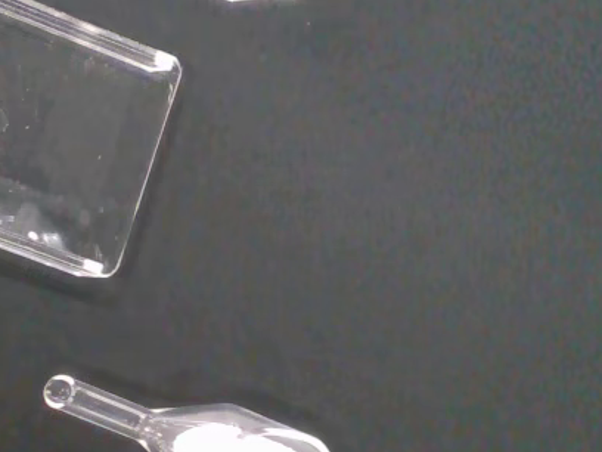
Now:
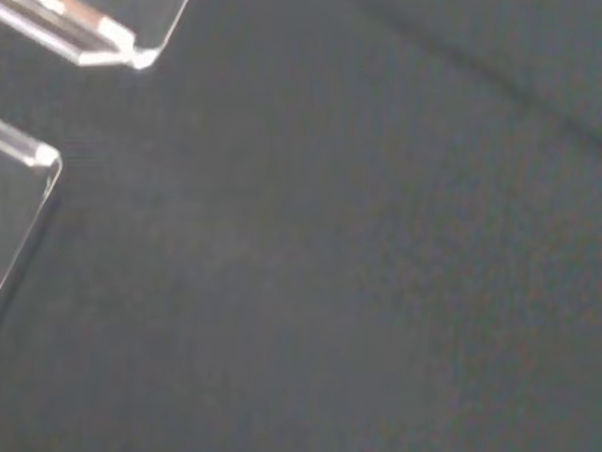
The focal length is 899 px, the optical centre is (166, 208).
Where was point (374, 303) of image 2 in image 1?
[510, 197]
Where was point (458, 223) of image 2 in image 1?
[596, 102]
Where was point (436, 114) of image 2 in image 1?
out of view
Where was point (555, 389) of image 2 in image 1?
out of view
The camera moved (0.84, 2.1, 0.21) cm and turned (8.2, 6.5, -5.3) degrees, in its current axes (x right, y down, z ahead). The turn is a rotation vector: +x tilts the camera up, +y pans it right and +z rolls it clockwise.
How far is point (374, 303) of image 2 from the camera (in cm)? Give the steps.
Same point in image 1: (510, 197)
Lens distortion: small
Corrected for the turn = (510, 197) rotated by (-8.2, -6.5, 5.3) degrees = (394, 351)
Shift in y = 351 − 303 = 48 px
Pixels from centre = 351 − 208 = 143 px
Depth = (focal length × move down − pixels from centre × move ahead) ÷ shift = (899 × 2.1 − 143 × 0.21) ÷ 48 = (1887.9 − 30.03) ÷ 48 = 1857.87 ÷ 48 = 38.7 cm
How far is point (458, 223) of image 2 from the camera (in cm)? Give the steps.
Same point in image 1: (596, 102)
Lens distortion: small
Corrected for the turn = (596, 102) rotated by (-8.2, -6.5, 5.3) degrees = (477, 267)
Shift in y = 267 − 223 = 44 px
Pixels from centre = 267 − 208 = 59 px
Depth = (focal length × move down − pixels from centre × move ahead) ÷ shift = (899 × 2.1 − 59 × 0.21) ÷ 44 = (1887.9 − 12.39) ÷ 44 = 1875.51 ÷ 44 = 42.6 cm
